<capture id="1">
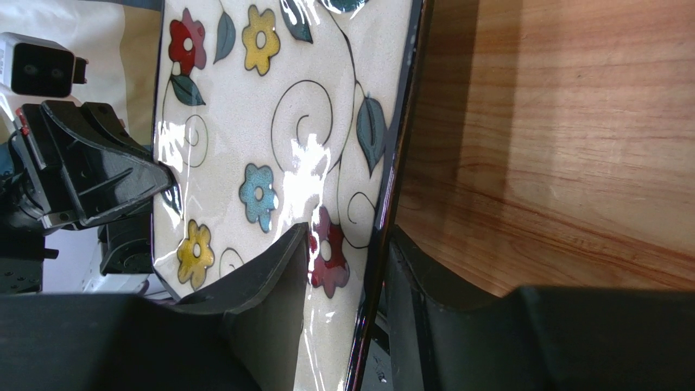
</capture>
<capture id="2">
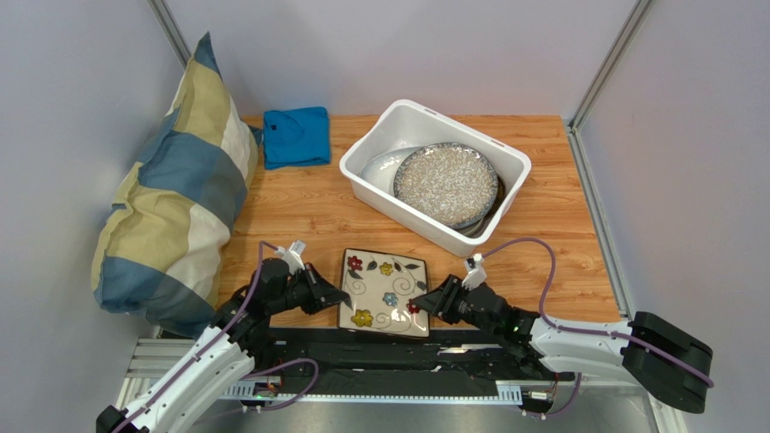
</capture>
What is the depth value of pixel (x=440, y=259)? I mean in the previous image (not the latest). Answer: 16.0 cm from the camera.
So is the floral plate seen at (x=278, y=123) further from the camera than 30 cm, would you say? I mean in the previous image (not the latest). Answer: no
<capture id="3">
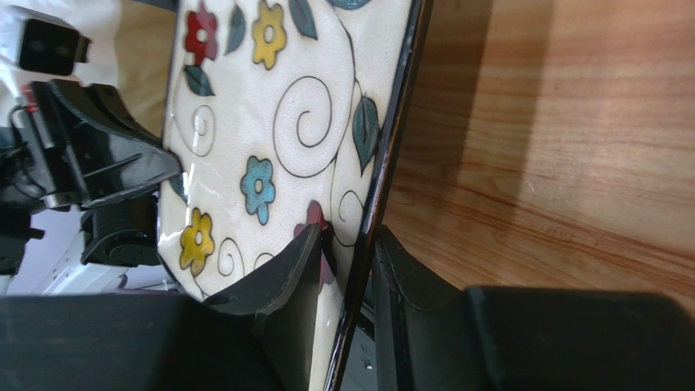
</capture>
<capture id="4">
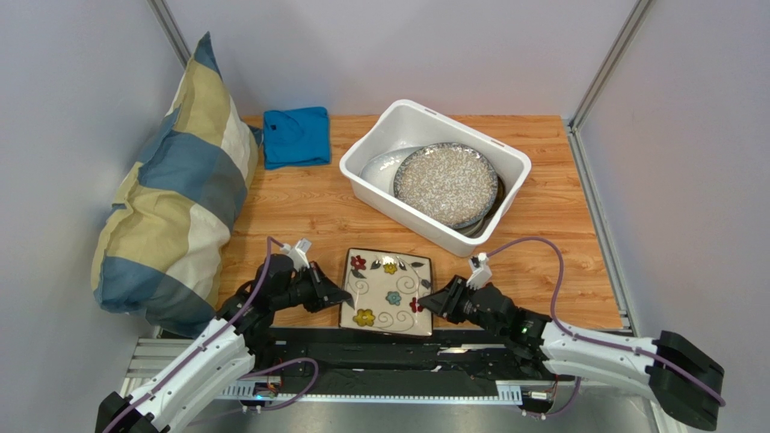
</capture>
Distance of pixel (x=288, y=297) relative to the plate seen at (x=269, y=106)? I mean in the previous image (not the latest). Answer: Roughly 13.7 cm.
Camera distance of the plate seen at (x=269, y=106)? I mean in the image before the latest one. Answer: The camera is 19.1 cm from the plate seen at (x=269, y=106).
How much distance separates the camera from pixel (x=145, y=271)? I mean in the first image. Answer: Approximately 41.8 cm.
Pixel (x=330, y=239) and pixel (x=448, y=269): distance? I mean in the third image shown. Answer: Approximately 6.0 cm.
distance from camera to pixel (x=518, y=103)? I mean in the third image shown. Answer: I'd estimate 13.1 cm.
